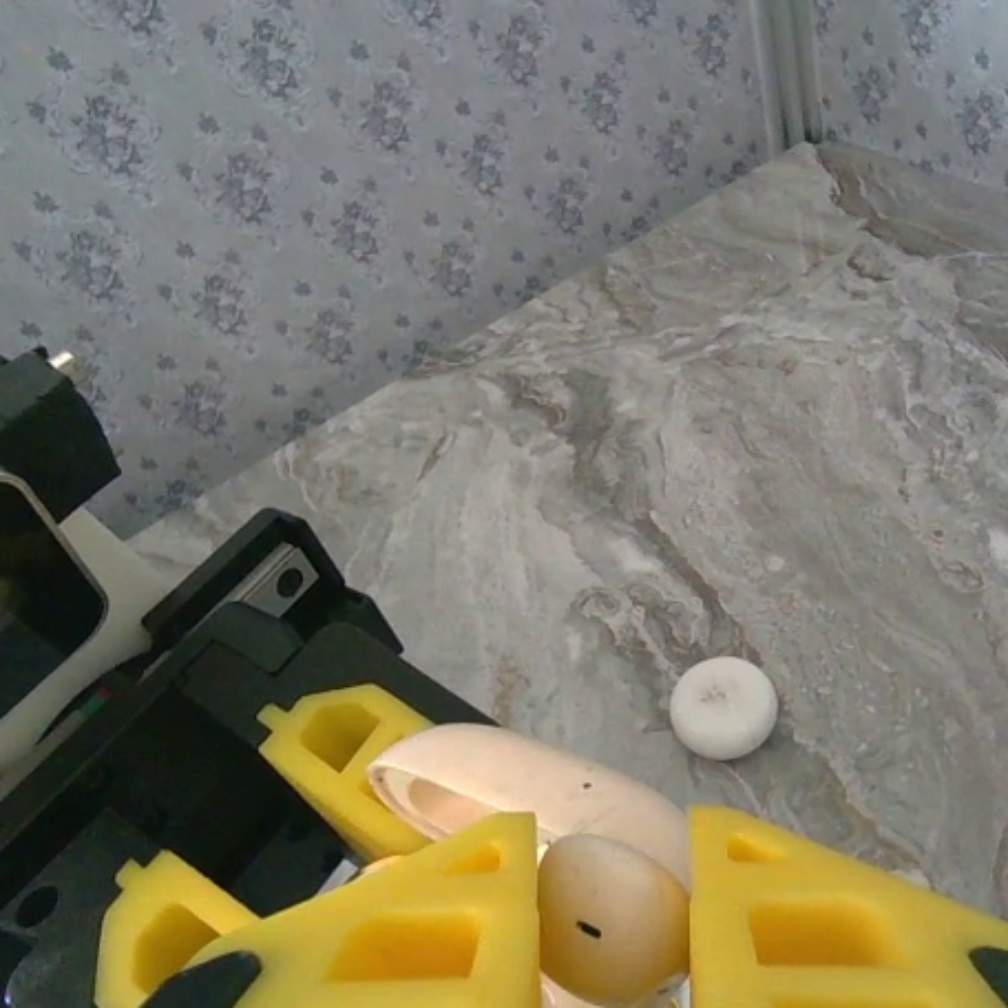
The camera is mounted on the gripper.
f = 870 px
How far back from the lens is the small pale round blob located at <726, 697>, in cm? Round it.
39 centimeters or so.
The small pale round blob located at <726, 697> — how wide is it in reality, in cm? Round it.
That'd be about 5 centimeters.
